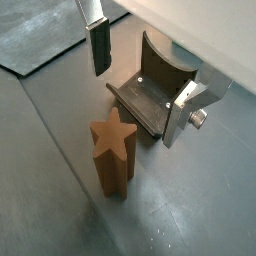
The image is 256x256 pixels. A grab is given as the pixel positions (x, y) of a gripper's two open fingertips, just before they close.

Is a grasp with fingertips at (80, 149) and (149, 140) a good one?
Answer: Yes

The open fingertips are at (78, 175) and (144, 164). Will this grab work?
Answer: Yes

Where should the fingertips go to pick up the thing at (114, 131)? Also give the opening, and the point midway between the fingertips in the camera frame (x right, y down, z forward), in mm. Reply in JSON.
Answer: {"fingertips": [[86, 154], [144, 143]], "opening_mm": 73, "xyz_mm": [-12, 20, 196]}

